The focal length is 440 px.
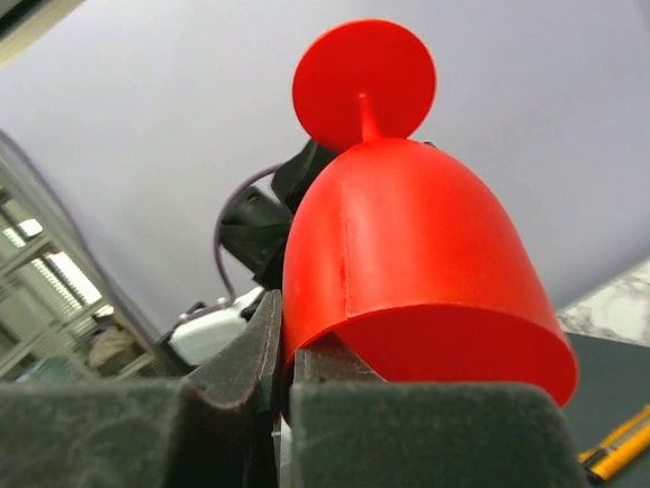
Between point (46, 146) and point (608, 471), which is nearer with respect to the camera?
point (608, 471)

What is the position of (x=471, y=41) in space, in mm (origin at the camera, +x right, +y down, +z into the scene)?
(245, -339, 736)

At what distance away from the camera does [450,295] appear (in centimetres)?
10.2

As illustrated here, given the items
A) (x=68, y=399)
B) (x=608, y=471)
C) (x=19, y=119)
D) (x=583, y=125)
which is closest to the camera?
(x=68, y=399)

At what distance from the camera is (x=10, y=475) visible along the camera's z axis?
2.9 centimetres

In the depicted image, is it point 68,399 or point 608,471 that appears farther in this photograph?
point 608,471

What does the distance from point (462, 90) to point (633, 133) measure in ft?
1.07

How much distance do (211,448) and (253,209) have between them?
350 mm

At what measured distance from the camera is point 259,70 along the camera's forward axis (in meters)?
0.73

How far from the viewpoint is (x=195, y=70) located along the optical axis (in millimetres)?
727

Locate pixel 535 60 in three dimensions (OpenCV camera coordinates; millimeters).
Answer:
(358, -312, 750)

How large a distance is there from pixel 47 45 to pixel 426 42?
0.63 metres

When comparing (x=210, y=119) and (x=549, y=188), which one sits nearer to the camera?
(x=210, y=119)

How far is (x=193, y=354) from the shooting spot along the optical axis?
575 millimetres

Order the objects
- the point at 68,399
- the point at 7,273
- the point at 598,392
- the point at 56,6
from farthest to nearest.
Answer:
1. the point at 7,273
2. the point at 56,6
3. the point at 598,392
4. the point at 68,399

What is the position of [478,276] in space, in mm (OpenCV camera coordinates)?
(37, 8, 107)

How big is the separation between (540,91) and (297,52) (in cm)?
42.4

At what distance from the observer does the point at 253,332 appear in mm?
104

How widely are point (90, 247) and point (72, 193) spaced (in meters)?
0.10

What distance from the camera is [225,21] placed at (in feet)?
2.32

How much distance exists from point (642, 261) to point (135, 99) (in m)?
0.98

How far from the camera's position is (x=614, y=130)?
79.1 centimetres

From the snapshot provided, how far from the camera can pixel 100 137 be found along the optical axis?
0.75m
